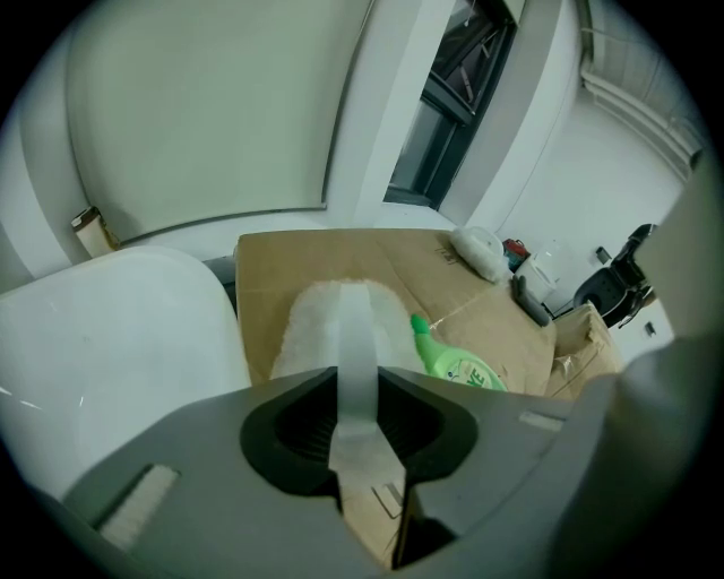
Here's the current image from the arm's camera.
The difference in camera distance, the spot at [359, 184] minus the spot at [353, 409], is 342 mm.
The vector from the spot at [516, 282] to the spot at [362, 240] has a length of 464 mm.
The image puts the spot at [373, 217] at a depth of 525 mm.
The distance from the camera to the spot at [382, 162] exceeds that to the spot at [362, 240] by 58 mm.
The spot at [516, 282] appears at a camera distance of 395 mm.
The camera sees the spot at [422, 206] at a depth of 1036 mm.
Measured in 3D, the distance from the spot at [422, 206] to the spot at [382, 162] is 773 mm.
